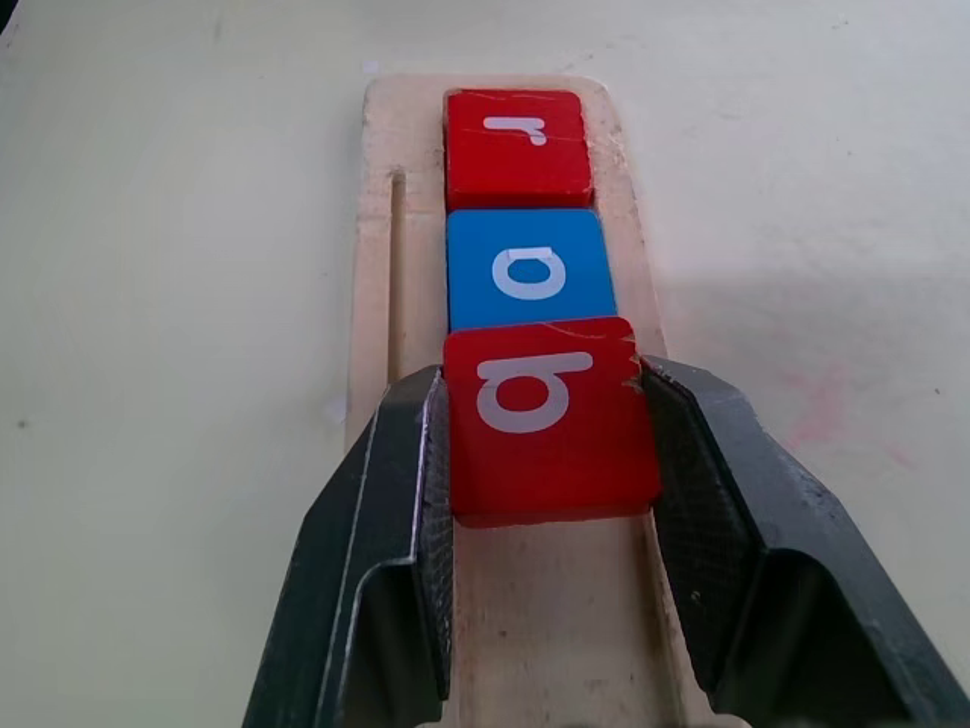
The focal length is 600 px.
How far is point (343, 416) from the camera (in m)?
0.110
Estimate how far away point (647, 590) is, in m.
0.095
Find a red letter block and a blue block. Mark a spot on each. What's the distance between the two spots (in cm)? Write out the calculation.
Red letter block: at (550, 420), depth ≈ 9.1 cm
Blue block: at (523, 266), depth ≈ 11.7 cm
Gap across the image ≈ 2.8 cm
Depth gap = 11.7 - 9.1 = 2.6 cm
Straight-line distance = √(gap across the image² + depth gap²) = √(2.8² + 2.6²) = 3.8 cm
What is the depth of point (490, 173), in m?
0.128
